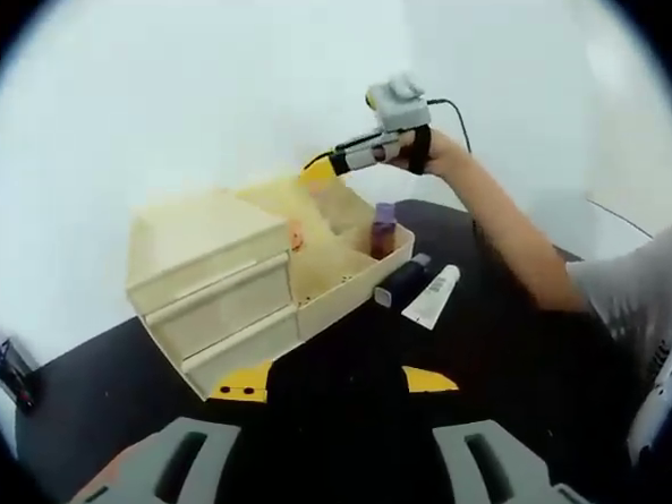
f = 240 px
1. Which object has the greater depth, the white tube located at (433, 296) or the cream drawer cabinet located at (209, 276)?
1) the white tube 2) the cream drawer cabinet
1
2. For this image, determine the depth of the black table located at (509, 373).
1) 8.7 centimeters 2) 40.5 centimeters 3) 18.7 centimeters 4) 4.0 centimeters
3
3. what depth is the purple bottle located at (384, 228) at
1) 19.4 centimeters 2) 33.2 centimeters
2
4. Does the dark bottle located at (402, 280) sit beyond the 60 centimeters mark from the camera?
1) Yes 2) No
2
5. What's the depth of the point at (308, 94) in this frame?
1) 37.9 centimeters 2) 20.4 centimeters 3) 70.4 centimeters 4) 11.0 centimeters
1
